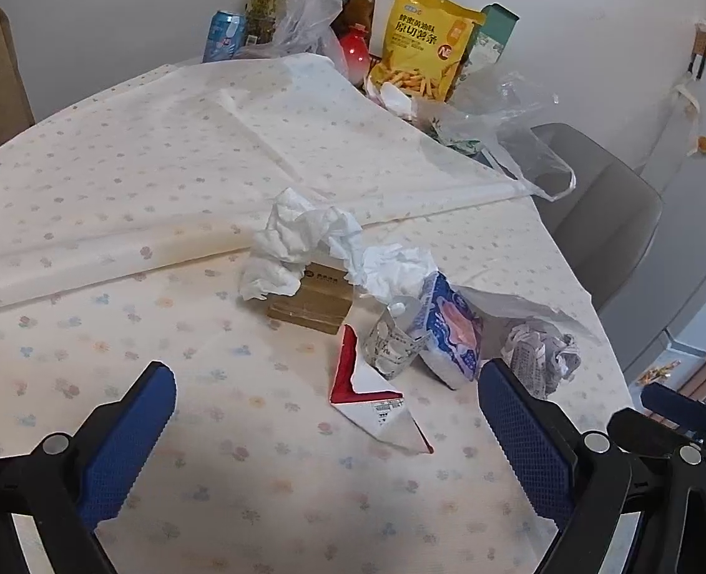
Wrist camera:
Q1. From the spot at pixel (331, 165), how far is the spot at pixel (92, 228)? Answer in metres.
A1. 0.274 meters

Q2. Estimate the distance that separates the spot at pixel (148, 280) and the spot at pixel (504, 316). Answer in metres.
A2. 0.235 meters

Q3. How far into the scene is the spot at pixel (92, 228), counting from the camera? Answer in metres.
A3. 0.219 meters

